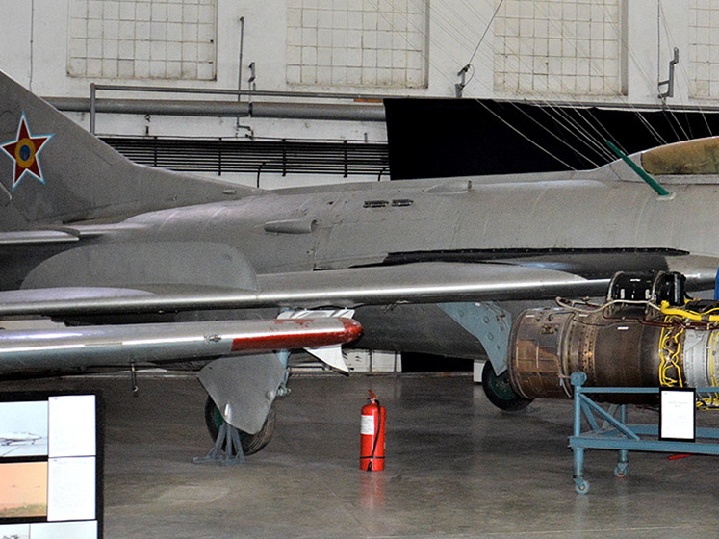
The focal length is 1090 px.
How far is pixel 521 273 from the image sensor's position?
8121 mm

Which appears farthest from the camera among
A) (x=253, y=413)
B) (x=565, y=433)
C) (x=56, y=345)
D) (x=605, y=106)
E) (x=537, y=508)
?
(x=605, y=106)

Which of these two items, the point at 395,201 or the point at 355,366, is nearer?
the point at 395,201

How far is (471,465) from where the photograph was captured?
8.57 meters

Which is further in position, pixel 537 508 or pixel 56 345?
pixel 537 508

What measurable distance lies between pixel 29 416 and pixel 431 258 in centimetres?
535

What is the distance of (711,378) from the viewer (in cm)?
671

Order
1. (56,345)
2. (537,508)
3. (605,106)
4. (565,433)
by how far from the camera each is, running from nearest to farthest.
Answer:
(56,345) → (537,508) → (565,433) → (605,106)

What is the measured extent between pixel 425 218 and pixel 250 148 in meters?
8.06

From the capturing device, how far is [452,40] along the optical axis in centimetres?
1837

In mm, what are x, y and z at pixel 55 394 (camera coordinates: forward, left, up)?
(4932, 1315, -543)

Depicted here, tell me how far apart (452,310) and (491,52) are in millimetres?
9917

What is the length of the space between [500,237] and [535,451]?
74.7 inches

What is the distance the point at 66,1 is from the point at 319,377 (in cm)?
721

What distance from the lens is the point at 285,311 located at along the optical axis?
9568mm

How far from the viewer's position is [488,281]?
314 inches

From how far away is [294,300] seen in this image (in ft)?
26.7

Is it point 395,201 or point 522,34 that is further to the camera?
point 522,34

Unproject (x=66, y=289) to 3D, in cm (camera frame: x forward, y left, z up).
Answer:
(875, 225, -15)

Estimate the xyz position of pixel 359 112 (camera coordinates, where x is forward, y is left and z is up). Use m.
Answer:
(17.66, -0.01, 2.53)

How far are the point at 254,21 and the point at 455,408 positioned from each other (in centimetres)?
817

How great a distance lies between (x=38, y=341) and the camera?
195 inches

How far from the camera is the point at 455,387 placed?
1582 centimetres
